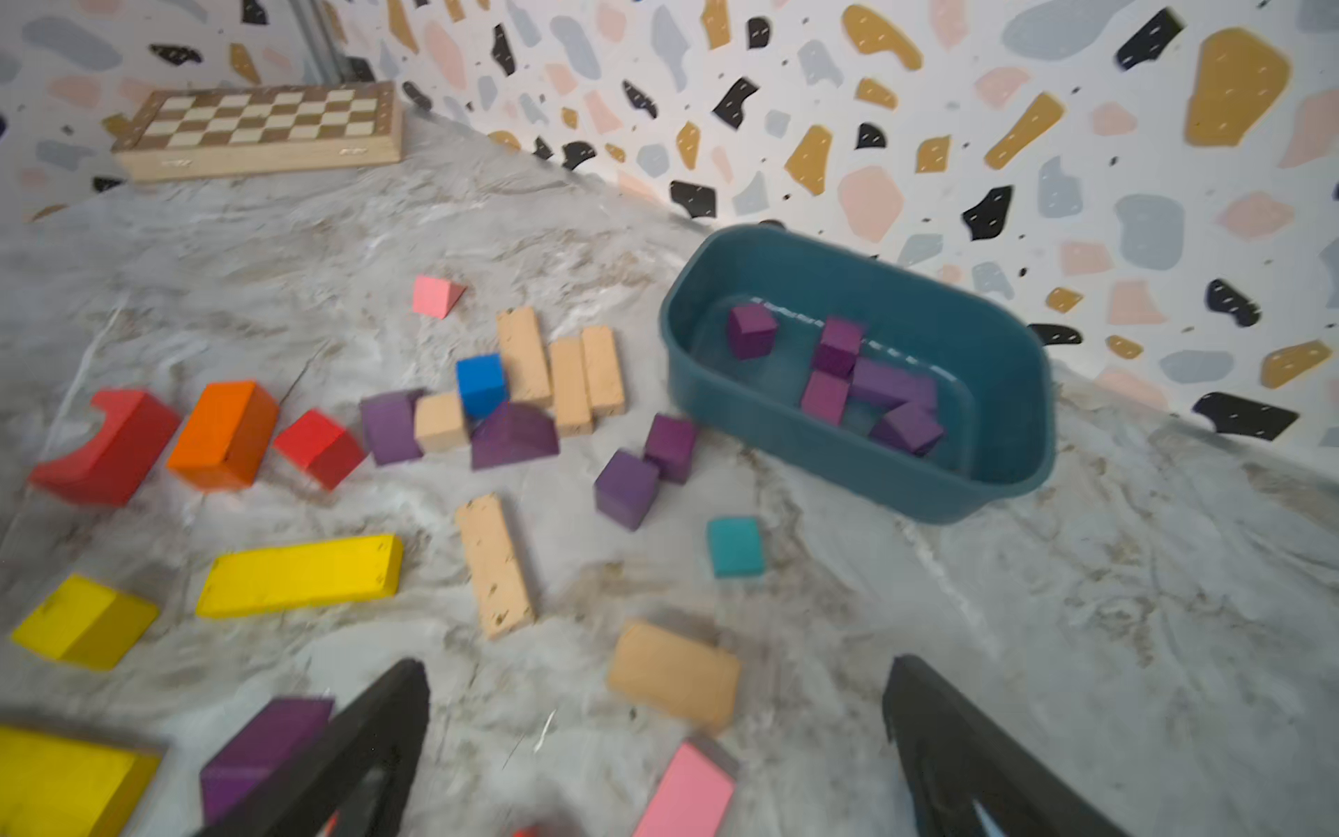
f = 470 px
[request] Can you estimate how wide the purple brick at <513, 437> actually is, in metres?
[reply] 0.04 m
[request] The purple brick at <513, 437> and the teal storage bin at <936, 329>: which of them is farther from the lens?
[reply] The teal storage bin
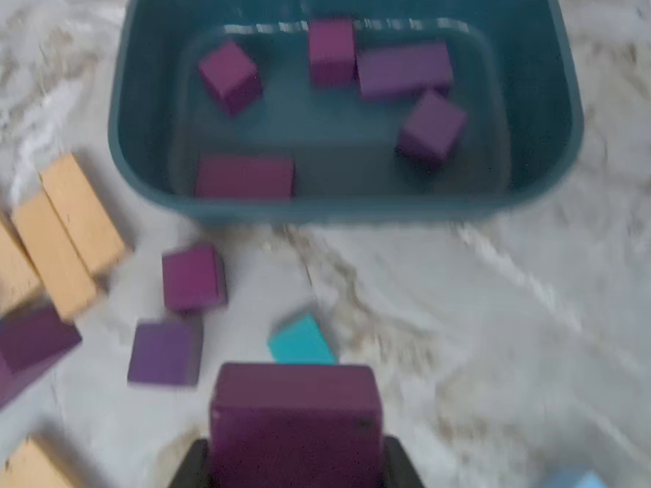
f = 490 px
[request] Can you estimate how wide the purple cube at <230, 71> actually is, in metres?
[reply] 0.03 m
